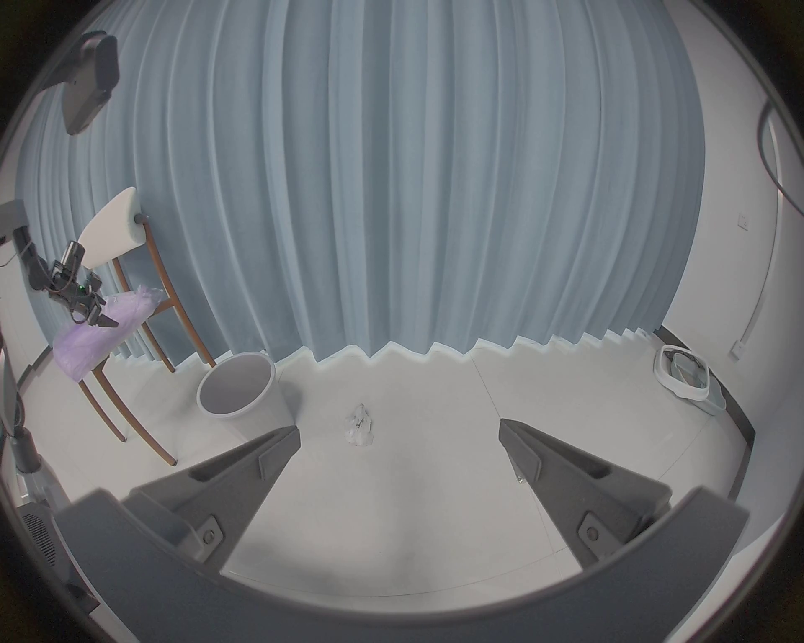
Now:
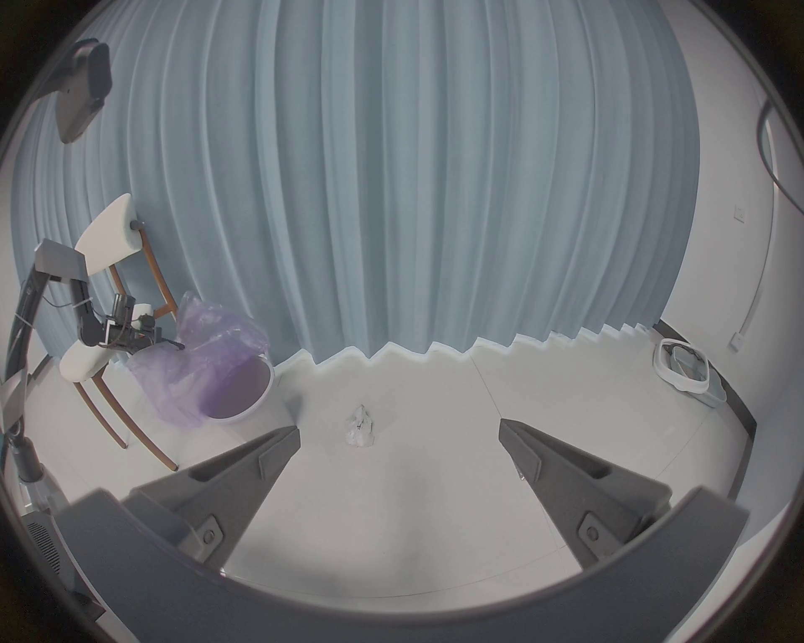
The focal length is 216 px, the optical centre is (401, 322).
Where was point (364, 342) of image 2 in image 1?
[365, 341]
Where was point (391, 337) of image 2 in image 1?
[393, 336]
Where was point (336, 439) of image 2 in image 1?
[335, 437]
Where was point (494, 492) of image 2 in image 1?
[492, 494]
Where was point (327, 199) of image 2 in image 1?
[332, 197]
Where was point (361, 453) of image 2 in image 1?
[360, 452]
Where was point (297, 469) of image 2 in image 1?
[295, 466]
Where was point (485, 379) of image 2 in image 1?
[486, 381]
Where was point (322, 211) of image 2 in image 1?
[326, 209]
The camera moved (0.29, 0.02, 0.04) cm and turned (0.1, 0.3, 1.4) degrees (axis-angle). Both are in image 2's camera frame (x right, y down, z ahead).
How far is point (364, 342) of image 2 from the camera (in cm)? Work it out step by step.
Same point in image 1: (365, 341)
Lens distortion: small
Without the rotation = (365, 341) rotated by (-0.1, -0.3, -1.4) degrees = (364, 342)
Shift in x = 364 − 364 = 0 px, too small to triangulate
Depth by eye ≈ 82.4 cm
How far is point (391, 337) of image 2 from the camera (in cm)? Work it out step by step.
Same point in image 1: (393, 336)
Lens distortion: small
Without the rotation = (393, 336) rotated by (-0.1, -0.3, -1.4) degrees = (392, 337)
Shift in x = 392 − 391 = 1 px, too small to triangulate
Depth by eye ≈ 88.0 cm
